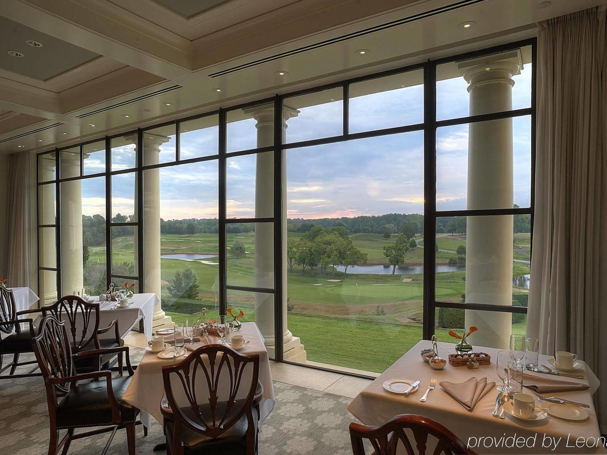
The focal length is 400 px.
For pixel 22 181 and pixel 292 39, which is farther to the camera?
pixel 22 181

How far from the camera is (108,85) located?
509 cm

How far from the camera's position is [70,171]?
783 centimetres

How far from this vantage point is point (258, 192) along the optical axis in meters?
5.18

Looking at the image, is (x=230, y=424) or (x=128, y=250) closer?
(x=230, y=424)

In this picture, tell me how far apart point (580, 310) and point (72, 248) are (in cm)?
813

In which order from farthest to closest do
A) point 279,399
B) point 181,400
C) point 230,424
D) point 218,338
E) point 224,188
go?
point 224,188
point 279,399
point 218,338
point 181,400
point 230,424

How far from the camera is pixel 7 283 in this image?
26.8ft

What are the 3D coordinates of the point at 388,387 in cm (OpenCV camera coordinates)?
(44, 83, 210)

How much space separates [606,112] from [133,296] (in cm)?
554

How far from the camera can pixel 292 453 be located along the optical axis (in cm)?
286

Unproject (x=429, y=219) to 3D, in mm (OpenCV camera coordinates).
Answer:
(1241, -78, 3964)

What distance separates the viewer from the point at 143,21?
11.9 ft

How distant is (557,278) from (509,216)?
2.49ft

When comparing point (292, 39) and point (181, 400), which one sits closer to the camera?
point (181, 400)

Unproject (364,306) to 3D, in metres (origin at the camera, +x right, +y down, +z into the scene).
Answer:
(0.70, 0.91, 4.61)

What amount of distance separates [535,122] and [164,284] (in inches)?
216

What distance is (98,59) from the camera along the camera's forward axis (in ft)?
14.9

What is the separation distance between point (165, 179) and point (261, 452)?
453cm

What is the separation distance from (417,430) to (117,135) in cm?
694

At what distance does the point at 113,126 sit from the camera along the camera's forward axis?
645 cm

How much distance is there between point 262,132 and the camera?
512 cm

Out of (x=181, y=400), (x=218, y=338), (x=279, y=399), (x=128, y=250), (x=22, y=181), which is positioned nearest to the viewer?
(x=181, y=400)
